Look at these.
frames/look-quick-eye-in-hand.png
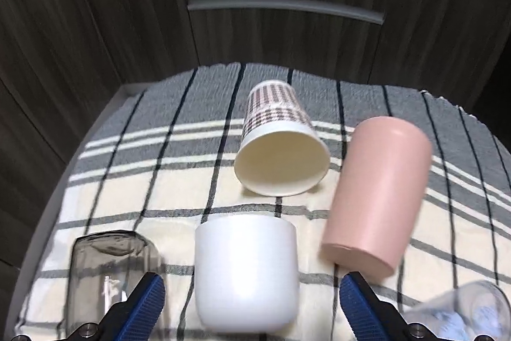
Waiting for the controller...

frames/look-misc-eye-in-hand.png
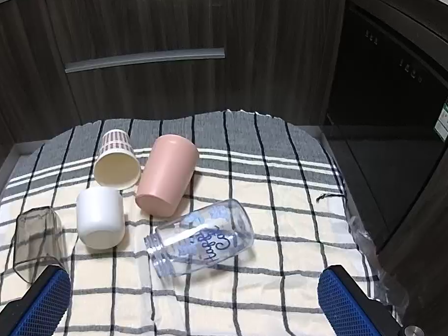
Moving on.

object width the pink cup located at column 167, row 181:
2.7 inches.
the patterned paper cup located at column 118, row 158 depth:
17.5 inches.
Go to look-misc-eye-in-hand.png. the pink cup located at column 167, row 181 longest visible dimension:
4.8 inches.
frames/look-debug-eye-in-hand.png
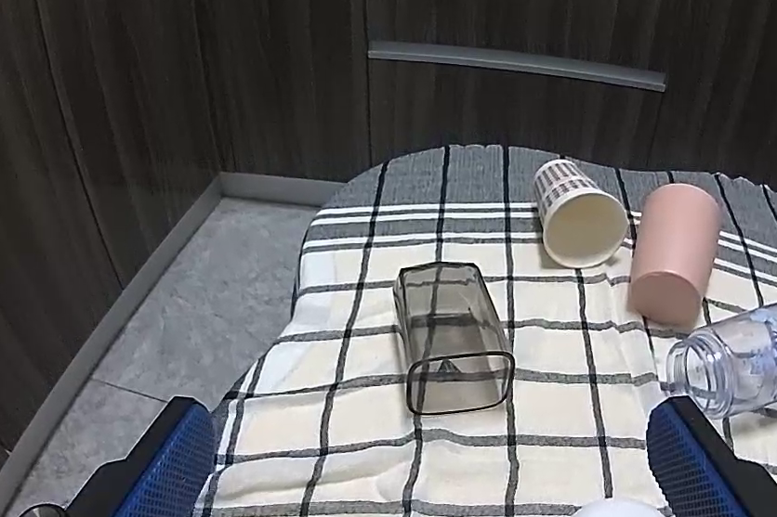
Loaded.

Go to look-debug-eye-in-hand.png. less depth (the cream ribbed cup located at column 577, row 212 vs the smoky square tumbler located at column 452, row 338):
The smoky square tumbler.
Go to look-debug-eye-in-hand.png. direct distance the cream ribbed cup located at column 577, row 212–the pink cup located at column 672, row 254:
3.4 inches.
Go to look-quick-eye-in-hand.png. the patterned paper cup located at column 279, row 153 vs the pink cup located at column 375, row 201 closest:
The pink cup.
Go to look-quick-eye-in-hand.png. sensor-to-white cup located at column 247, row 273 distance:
5.6 inches.
